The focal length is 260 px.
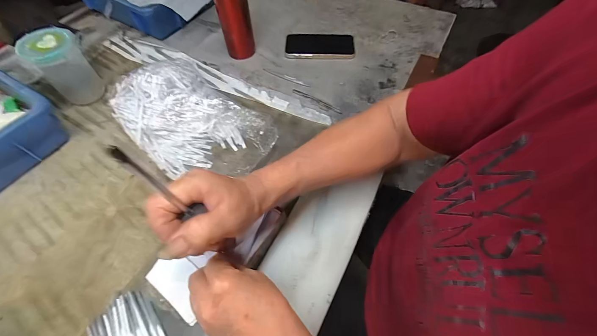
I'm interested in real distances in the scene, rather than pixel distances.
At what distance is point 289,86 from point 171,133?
0.23m

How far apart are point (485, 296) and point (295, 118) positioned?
0.35 m

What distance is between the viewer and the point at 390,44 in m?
0.57

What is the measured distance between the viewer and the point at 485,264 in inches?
7.63

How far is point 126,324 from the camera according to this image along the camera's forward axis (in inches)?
11.47

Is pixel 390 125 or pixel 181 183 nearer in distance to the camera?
pixel 181 183

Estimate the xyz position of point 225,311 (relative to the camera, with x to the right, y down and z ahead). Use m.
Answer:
(-0.060, 0.117, 0.214)

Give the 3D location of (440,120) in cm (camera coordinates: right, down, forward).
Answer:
(13.5, -4.5, 24.9)

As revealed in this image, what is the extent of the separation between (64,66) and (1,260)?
0.961 ft

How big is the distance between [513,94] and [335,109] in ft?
0.98

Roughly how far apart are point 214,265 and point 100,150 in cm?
33.7

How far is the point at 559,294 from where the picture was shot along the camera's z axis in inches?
5.76

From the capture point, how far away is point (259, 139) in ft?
1.36

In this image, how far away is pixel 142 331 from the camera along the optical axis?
0.945ft

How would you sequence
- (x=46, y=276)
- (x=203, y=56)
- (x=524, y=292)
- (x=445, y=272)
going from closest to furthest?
(x=524, y=292), (x=445, y=272), (x=46, y=276), (x=203, y=56)

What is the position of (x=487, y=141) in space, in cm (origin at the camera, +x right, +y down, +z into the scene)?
(15.0, -2.1, 20.8)

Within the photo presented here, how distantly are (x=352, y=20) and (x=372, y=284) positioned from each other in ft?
1.85

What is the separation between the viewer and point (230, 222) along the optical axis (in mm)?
202

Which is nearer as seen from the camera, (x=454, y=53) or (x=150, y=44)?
(x=150, y=44)

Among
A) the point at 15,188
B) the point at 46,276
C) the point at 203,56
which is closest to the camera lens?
the point at 46,276

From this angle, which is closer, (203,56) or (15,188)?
(15,188)

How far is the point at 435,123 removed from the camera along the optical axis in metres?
0.25

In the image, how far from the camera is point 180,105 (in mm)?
429
